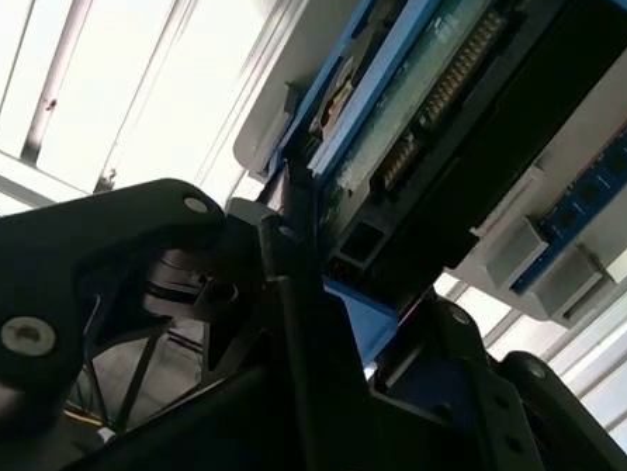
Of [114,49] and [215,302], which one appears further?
[114,49]

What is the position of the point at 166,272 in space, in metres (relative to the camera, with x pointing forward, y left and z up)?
(0.104, 0.028, -0.007)

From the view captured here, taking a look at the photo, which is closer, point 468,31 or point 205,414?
point 205,414

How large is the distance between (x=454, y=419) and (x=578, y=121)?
0.705ft

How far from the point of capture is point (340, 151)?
0.144 meters

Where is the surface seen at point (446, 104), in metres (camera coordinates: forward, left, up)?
(0.107, -0.025, 0.025)

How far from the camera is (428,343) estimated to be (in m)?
0.118

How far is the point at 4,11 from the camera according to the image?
0.252m

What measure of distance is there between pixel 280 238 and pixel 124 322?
3.4 centimetres

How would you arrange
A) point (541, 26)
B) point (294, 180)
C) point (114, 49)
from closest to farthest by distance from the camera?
point (541, 26) < point (294, 180) < point (114, 49)

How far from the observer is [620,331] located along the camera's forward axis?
0.337 m

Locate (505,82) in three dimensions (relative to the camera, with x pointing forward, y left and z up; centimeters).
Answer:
(10.1, -3.4, 2.7)

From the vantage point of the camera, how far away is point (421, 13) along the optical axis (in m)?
0.126

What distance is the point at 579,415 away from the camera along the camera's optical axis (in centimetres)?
11.0

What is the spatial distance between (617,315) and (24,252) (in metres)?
0.339

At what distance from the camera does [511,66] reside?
0.328 feet

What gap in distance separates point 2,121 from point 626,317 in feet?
1.190

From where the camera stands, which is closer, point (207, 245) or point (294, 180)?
point (207, 245)

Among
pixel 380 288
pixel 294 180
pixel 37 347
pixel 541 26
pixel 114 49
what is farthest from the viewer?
pixel 114 49

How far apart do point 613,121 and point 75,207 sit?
0.835 ft

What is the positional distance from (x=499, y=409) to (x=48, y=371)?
6.9cm

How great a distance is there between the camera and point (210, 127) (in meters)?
0.278

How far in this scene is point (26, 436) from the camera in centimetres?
6.4
